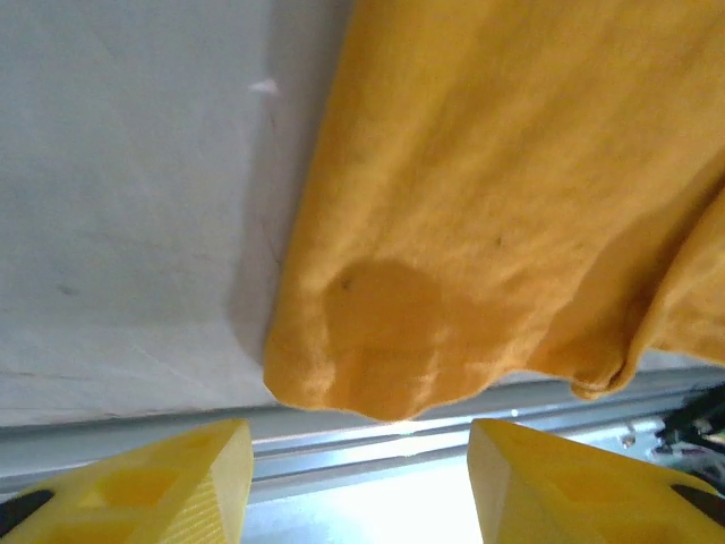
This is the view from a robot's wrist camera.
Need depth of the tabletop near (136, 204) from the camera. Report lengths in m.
Looking through the camera, the tabletop near (136, 204) is about 0.071 m away.
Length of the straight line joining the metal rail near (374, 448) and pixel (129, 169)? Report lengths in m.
Taking depth into account, the metal rail near (374, 448) and pixel (129, 169) are 0.163 m apart.
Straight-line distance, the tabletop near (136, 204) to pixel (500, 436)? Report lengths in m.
The segment joining the tabletop near (136, 204) and pixel (500, 436) has a length of 0.073 m.
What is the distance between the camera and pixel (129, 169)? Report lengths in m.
In camera coordinates, pixel (129, 169) has a depth of 0.066 m.
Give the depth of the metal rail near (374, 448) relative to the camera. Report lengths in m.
In this image, the depth of the metal rail near (374, 448) is roughly 0.194 m.
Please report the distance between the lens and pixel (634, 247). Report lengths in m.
Pixel (634, 247) sits 0.118 m from the camera.
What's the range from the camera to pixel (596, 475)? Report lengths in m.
The estimated depth of pixel (596, 475) from the camera is 0.070 m.
